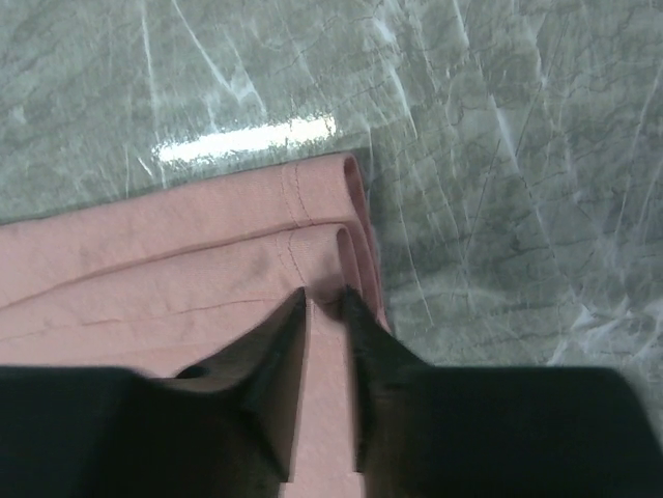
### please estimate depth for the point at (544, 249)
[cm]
The camera is separated from the point at (544, 249) by 14.5 centimeters.

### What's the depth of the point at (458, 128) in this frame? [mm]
Relative to the camera, the point at (458, 128) sits at a depth of 139 millimeters.

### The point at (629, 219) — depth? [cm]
Seen from the camera, the point at (629, 219) lies at a depth of 13.4 centimeters.

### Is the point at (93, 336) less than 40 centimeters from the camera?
Yes

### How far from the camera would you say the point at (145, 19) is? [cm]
The point at (145, 19) sits 15.8 centimeters from the camera.

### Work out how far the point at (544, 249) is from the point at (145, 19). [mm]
The distance from the point at (544, 249) to the point at (145, 19) is 175 millimeters.

